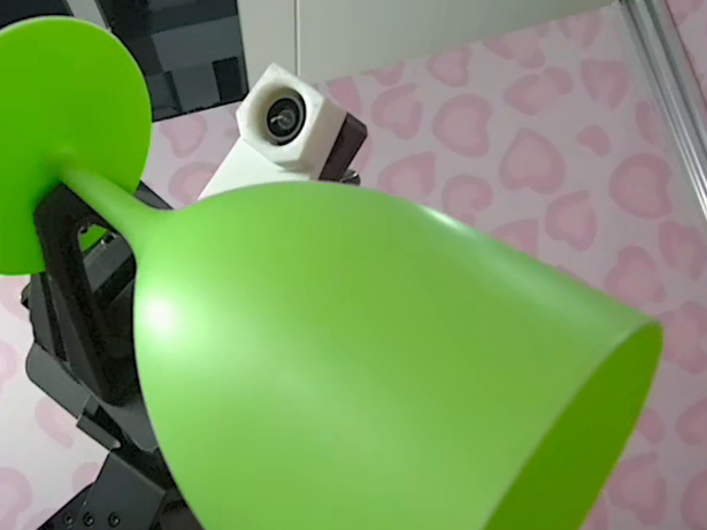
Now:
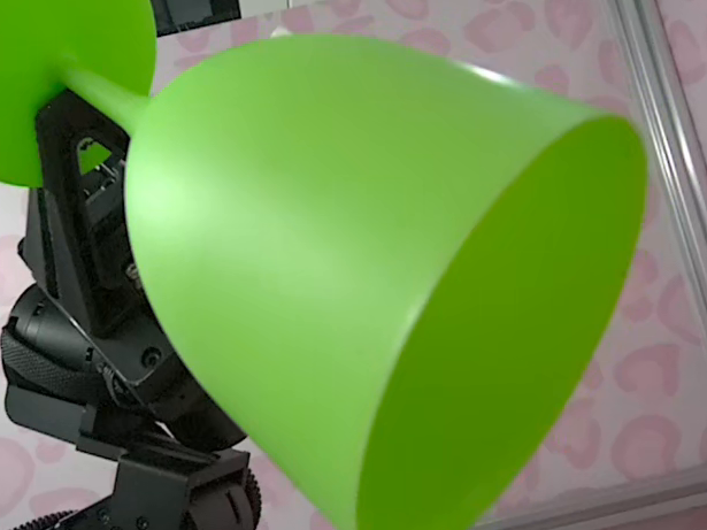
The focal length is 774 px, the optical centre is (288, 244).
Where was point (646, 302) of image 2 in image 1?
[702, 354]
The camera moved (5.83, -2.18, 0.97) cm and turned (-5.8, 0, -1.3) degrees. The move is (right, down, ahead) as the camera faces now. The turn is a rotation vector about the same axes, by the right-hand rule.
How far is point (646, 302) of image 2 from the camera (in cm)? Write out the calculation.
Same point in image 1: (702, 354)
Lens distortion: small, but non-square pixels can throw off triangulation
Depth by eye ≈ 79.1 cm
